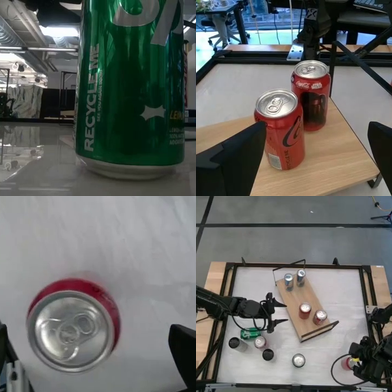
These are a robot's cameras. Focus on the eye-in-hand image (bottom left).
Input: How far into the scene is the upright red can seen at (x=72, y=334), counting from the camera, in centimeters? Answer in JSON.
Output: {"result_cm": 13.7}
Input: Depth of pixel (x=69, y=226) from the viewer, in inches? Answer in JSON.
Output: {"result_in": 9.7}
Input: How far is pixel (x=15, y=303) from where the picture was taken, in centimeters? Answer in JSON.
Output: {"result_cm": 26.2}
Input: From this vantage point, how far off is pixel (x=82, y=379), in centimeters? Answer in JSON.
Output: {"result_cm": 27.6}
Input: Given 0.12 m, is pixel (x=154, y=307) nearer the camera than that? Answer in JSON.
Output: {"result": false}
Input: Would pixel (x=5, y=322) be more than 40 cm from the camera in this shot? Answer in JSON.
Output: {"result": false}
